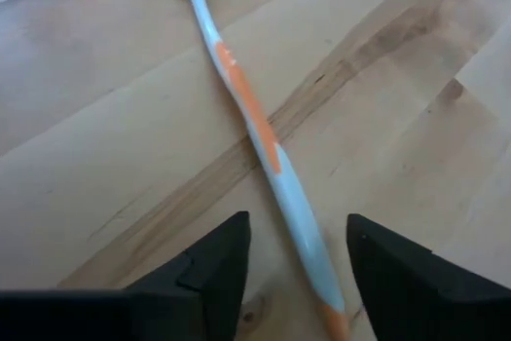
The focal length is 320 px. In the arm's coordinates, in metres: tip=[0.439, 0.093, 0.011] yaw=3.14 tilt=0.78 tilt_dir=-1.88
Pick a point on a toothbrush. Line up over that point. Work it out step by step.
Toothbrush: at (293, 203)
Where the gripper would land: (298, 225)
Offset right in the image ≈ -0.005 m
Offset up in the image ≈ 0.005 m
Image right, in the arm's axes = (cos(yaw), sin(yaw)) = (cos(3.14), sin(3.14)) = (-1.000, 0.002)
Image up, in the arm's axes = (-sin(yaw), cos(yaw)) = (-0.002, -1.000)
Move = offset right × image right + offset up × image up = -0.005 × (-1.000, 0.002) + 0.005 × (-0.002, -1.000) = (0.005, -0.005) m
Goal = tip + move = (0.439, 0.093) + (0.005, -0.005) = (0.444, 0.088) m
Distance to move = √(0.005² + (-0.005)²) = 0.007 m
Lined up before the move (within 0.02 m)? 0.007 < 0.02, so yes
